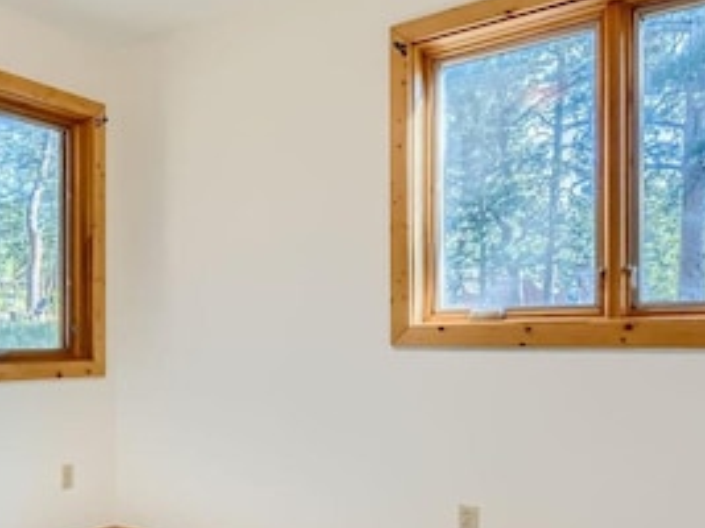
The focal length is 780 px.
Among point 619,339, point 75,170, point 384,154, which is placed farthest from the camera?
point 75,170

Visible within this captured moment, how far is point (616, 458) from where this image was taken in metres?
2.65

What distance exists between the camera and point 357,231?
3.19m

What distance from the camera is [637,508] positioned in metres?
2.61

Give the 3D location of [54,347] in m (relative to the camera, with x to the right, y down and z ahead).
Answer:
(-1.42, 0.39, 3.53)

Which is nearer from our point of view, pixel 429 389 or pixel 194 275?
pixel 429 389

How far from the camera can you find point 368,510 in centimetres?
305

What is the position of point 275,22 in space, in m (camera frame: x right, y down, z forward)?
(-0.35, -1.00, 3.47)

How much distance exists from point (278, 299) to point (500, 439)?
1.06 m

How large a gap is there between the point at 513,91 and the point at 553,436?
1215 millimetres

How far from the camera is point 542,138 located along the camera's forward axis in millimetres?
2990

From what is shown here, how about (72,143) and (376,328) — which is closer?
(376,328)

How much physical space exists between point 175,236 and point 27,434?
1143 millimetres

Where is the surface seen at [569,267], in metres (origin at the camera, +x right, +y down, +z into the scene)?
(0.69, 0.03, 2.89)

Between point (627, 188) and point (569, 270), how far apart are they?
30 cm

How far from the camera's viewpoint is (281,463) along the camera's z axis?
3259 millimetres

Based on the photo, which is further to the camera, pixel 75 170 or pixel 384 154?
pixel 75 170

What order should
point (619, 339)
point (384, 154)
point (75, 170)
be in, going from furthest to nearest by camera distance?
point (75, 170), point (384, 154), point (619, 339)

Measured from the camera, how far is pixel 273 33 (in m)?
3.47

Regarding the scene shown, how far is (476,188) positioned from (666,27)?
721 millimetres

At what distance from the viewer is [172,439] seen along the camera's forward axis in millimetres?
3533

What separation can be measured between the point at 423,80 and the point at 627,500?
164cm

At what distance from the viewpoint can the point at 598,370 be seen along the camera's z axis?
2713mm
